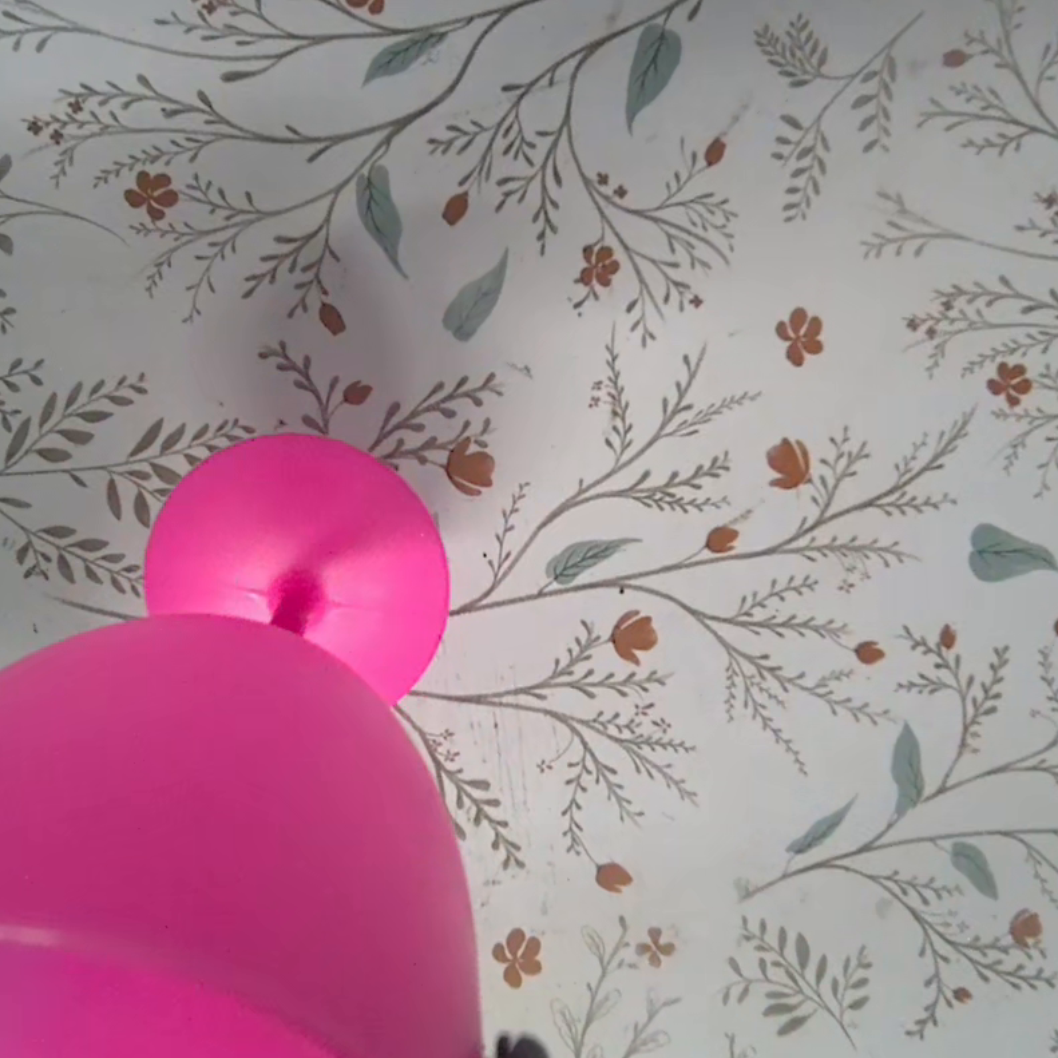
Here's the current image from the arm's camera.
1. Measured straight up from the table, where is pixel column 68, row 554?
0 cm
